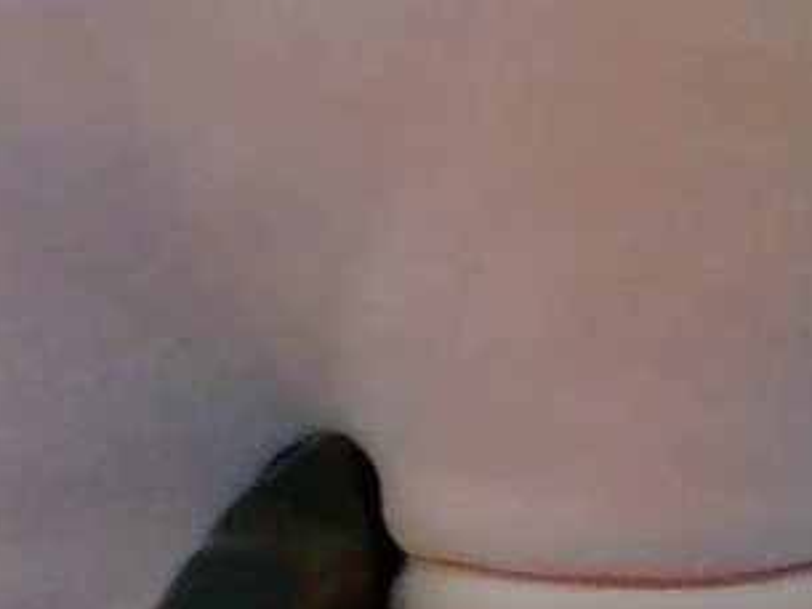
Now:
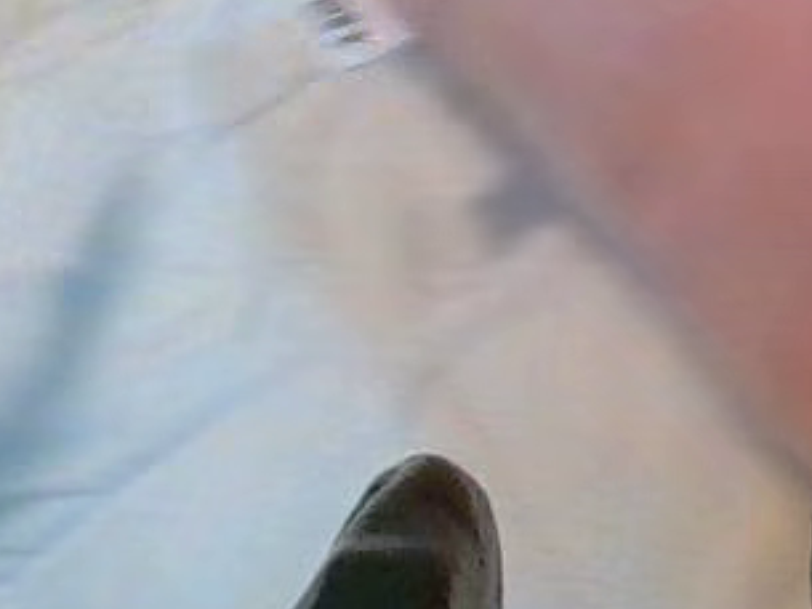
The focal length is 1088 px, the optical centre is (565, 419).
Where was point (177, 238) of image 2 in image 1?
out of view
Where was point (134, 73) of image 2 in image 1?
out of view
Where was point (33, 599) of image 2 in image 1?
out of view
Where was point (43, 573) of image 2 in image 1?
out of view
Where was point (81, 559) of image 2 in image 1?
out of view
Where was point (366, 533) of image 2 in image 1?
on the gripper
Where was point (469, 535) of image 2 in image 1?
on the gripper
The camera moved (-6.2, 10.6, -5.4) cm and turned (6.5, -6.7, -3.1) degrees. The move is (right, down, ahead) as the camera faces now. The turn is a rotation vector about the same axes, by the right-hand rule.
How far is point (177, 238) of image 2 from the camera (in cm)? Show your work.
Same point in image 1: out of view, so can't triangulate
Depth ≈ 29.8 cm
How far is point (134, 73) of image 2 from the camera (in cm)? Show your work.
Same point in image 1: out of view, so can't triangulate
Depth ≈ 36.5 cm
